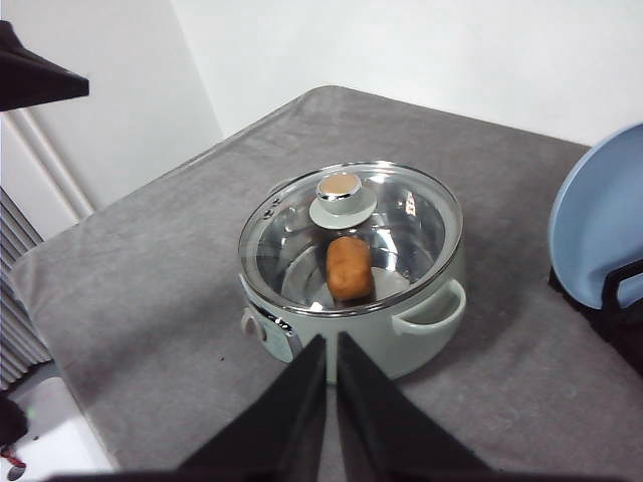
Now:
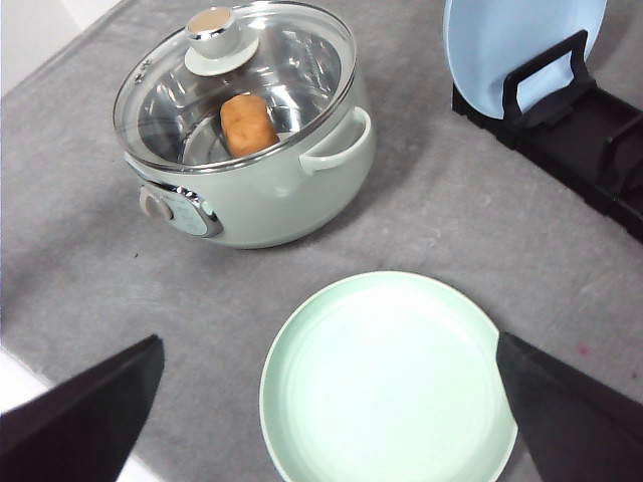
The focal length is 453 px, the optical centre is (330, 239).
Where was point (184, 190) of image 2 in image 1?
[282, 322]
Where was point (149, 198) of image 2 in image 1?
[250, 319]
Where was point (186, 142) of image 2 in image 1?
[289, 267]
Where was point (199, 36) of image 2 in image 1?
[326, 196]
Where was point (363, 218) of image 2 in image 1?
[440, 377]
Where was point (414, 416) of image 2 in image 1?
out of view
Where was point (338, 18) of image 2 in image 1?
[449, 192]
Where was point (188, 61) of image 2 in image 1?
[312, 211]
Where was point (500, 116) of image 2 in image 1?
[598, 307]
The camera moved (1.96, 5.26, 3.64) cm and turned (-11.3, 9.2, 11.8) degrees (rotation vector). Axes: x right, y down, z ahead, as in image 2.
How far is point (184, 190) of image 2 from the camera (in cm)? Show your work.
Same point in image 1: (282, 322)
Lens distortion: small
Without the rotation = (282, 322) rotated by (11.3, -9.2, -11.8) degrees = (218, 249)
Parallax in y = 249 − 190 = 59 px
Pixels from centre = 249 − 239 = 10 px
Depth = (focal length × move down − pixels from centre × move ahead) ÷ parallax = (453 × 5.26 − 10 × 3.64) ÷ 59 = (2382.78 − 36.4) ÷ 59 = 2346.38 ÷ 59 = 39.8 cm
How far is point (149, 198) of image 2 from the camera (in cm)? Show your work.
Same point in image 1: (250, 319)
Lens distortion: small
Without the rotation = (250, 319) rotated by (11.3, -9.2, -11.8) degrees = (184, 253)
Parallax in y = 253 − 198 = 55 px
Pixels from centre = 253 − 239 = 14 px
Depth = (focal length × move down − pixels from centre × move ahead) ÷ parallax = (453 × 5.26 − 14 × 3.64) ÷ 55 = (2382.78 − 50.96) ÷ 55 = 2331.82 ÷ 55 = 42.4 cm
